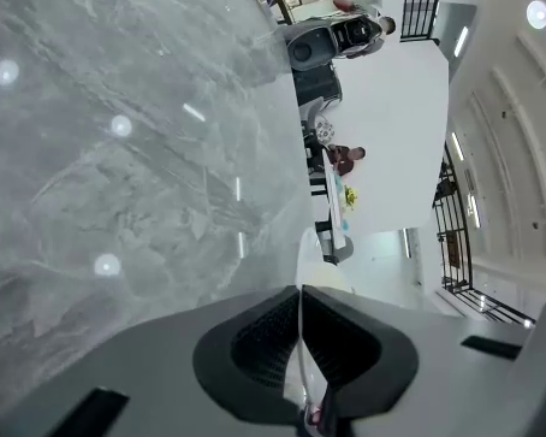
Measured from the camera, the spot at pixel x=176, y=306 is 5 inches away.
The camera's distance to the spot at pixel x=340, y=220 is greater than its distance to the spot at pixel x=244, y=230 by 39 inches.
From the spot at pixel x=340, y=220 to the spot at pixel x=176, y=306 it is 48 inches.
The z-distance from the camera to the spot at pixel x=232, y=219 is 8 inches.
